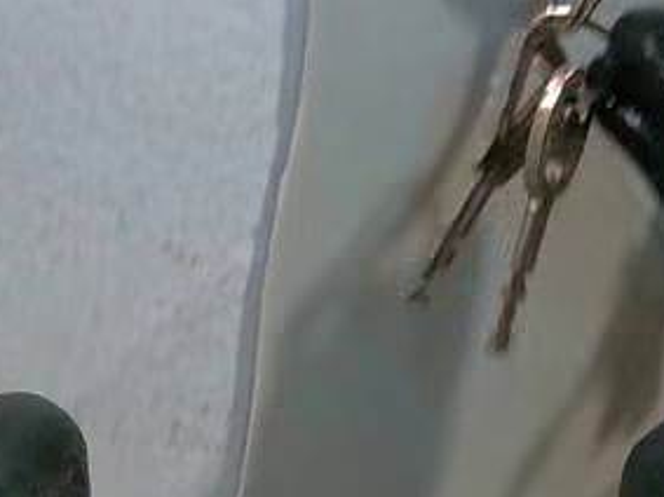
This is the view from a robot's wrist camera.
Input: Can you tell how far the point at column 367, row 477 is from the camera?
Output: 21.6 cm.
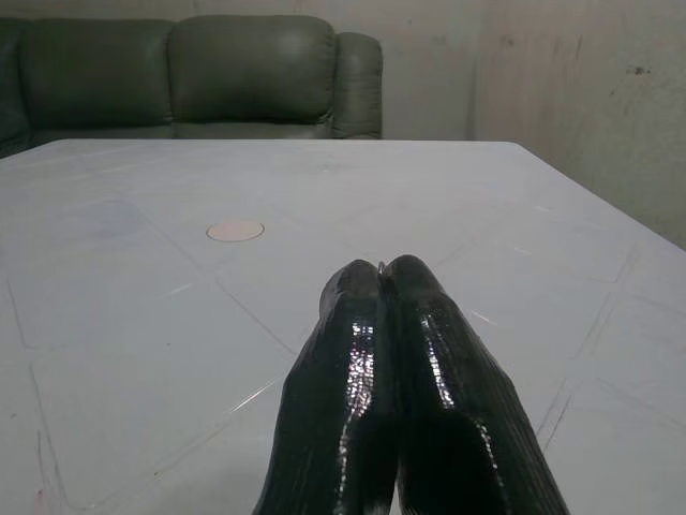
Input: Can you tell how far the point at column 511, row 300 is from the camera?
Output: 27.3 cm.
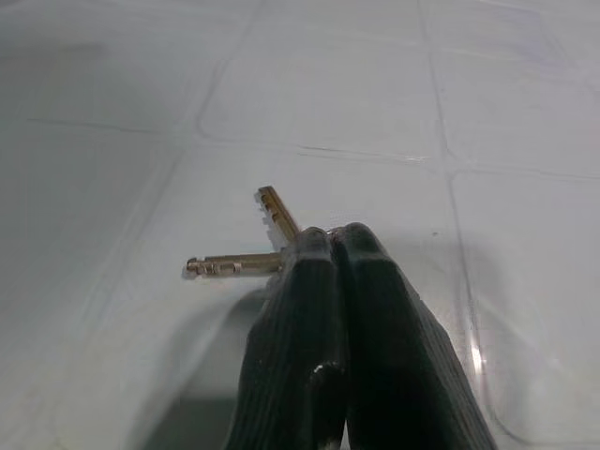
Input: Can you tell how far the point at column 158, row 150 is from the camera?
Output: 13.6 cm.
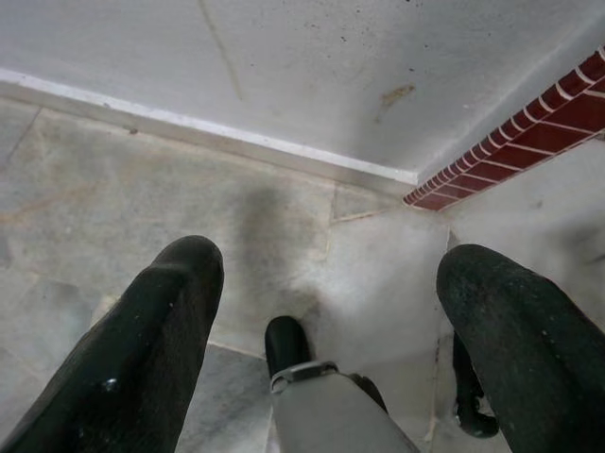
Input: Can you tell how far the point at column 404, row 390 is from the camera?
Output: 63.2 cm.
